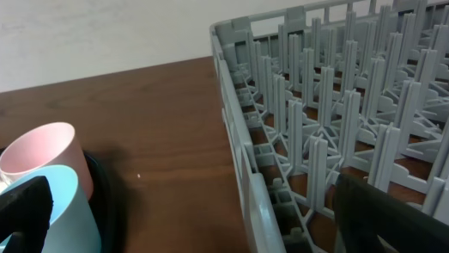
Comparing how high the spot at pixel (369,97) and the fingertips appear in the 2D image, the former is higher.
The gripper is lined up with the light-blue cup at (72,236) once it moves 9.1 cm to the left and 11.2 cm down.
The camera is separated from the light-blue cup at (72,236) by 21.0 cm.
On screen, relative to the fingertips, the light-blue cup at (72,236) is lower.
